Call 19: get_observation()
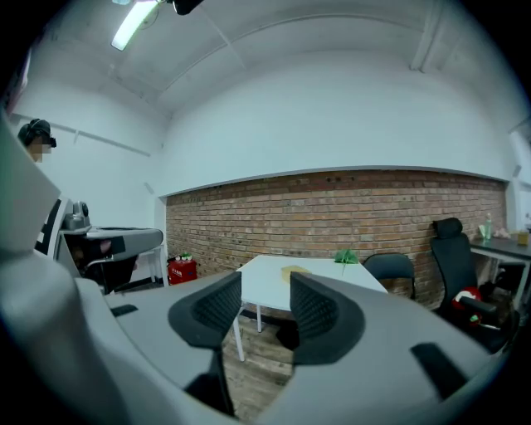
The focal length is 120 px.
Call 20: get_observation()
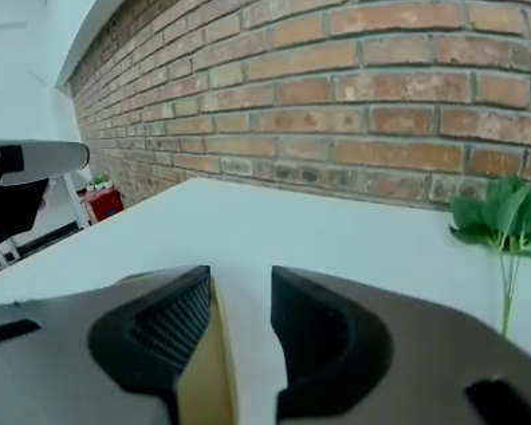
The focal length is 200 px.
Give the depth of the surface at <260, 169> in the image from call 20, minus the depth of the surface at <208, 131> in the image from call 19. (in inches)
-30.1 inches
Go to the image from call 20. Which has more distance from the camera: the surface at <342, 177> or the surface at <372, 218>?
The surface at <342, 177>
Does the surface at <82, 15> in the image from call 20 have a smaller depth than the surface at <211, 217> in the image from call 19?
Yes
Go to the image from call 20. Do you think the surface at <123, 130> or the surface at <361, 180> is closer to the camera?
The surface at <361, 180>
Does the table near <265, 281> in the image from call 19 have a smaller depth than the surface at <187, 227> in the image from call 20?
No
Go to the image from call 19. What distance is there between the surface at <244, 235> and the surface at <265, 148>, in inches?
31.3 inches
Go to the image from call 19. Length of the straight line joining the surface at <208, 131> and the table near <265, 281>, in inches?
62.3 inches
